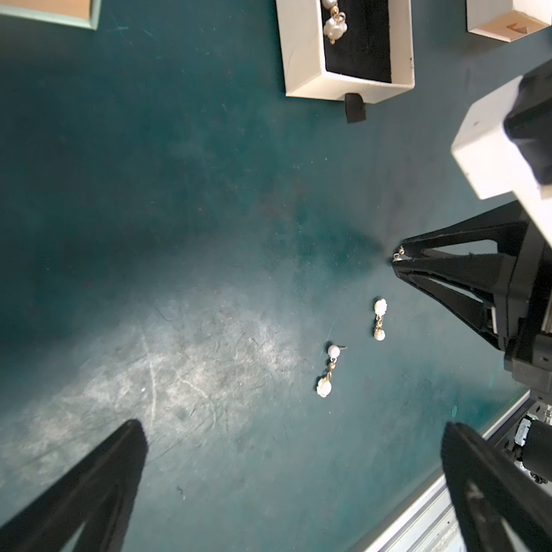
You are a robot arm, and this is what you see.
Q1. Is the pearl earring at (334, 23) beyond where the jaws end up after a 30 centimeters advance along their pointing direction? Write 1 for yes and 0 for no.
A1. 0

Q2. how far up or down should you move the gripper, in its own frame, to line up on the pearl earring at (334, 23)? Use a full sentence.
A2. The TCP, moving up or down in the gripper's frame to center on the pearl earring at (334, 23), needs to go 12.1 centimeters up.

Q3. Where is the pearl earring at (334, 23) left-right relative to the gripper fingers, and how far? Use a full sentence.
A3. The side-to-side move that centers the gripper on the pearl earring at (334, 23) is 1.9 centimeters right.

